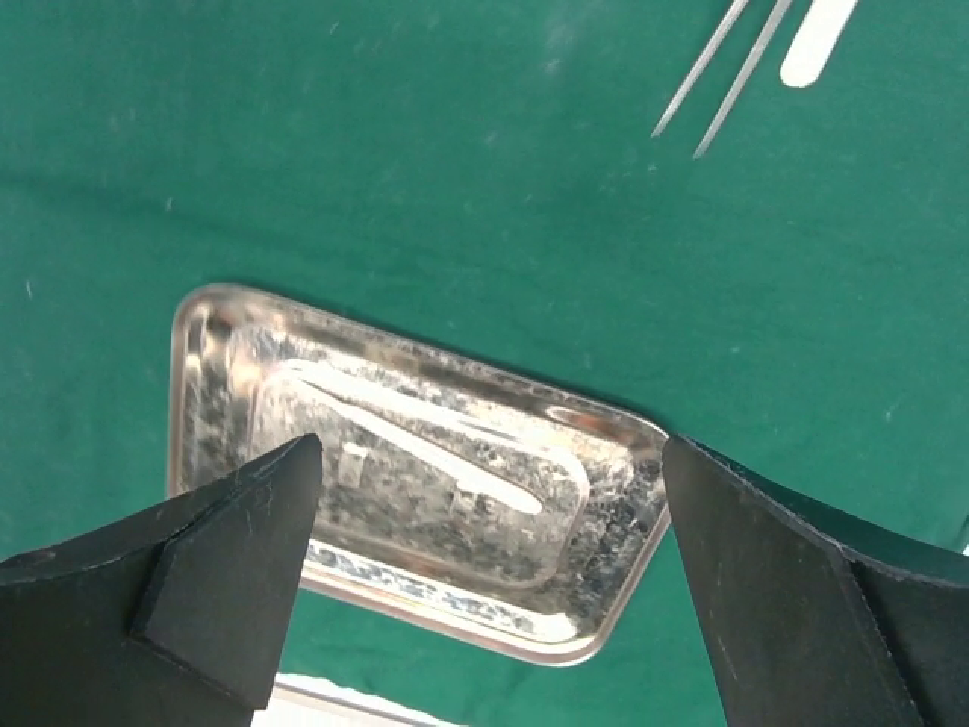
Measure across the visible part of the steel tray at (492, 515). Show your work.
Real span ≈ 25.1 cm
Edges: (171, 401), (647, 559)
Span in the image = sqrt((647 - 171)^2 + (559 - 401)^2) = 502 px
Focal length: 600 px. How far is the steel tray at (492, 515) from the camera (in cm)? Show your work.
Depth = focal length * real span / span in the image = 600 * 25.1 / 502 = 30.0 cm
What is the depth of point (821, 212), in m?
0.218
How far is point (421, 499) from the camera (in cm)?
30.3
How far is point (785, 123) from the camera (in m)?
0.207
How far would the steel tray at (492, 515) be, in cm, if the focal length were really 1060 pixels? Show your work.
Depth = focal length * real span / span in the image = 1060 * 25.1 / 502 = 53.0 cm
